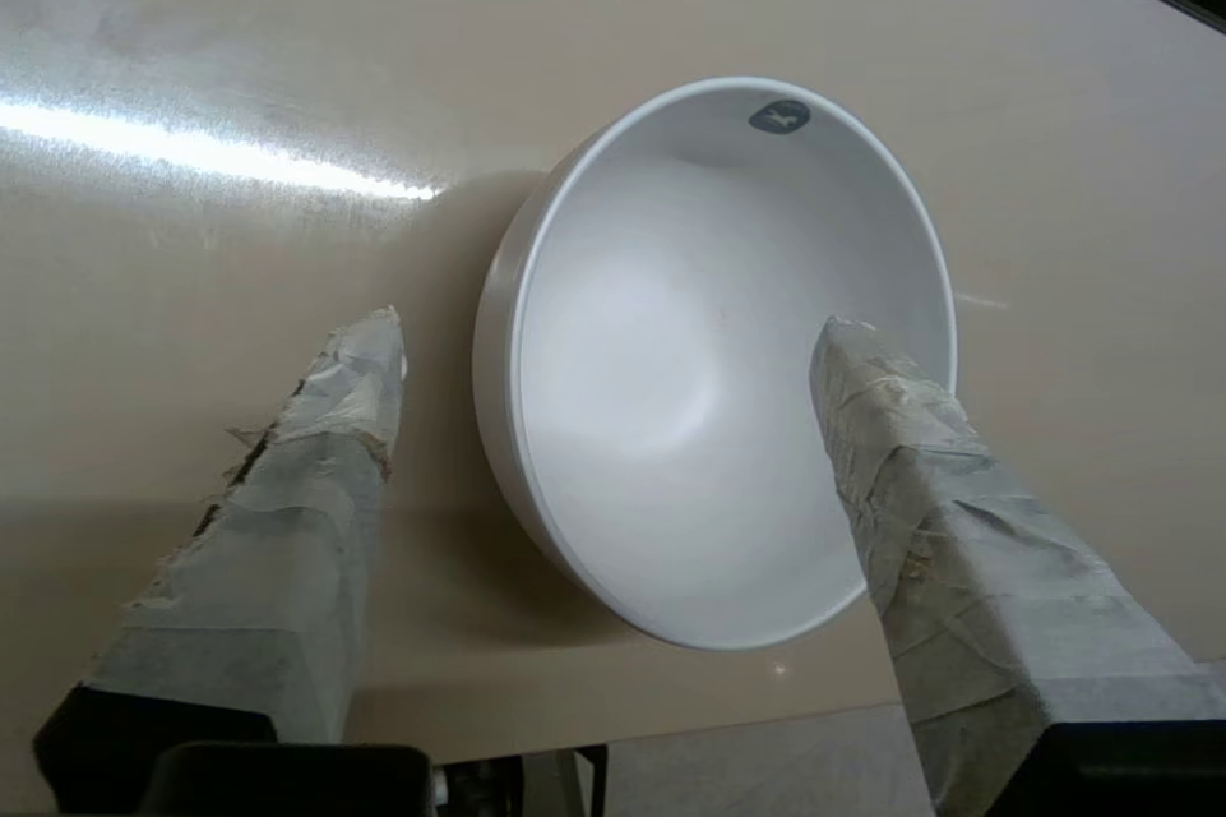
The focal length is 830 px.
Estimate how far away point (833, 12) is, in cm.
26.0
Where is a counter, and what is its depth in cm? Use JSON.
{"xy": [44, 305], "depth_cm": 16.2}
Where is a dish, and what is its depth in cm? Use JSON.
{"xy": [669, 369], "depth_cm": 21.8}
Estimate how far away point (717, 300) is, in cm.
22.0
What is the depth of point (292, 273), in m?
0.185
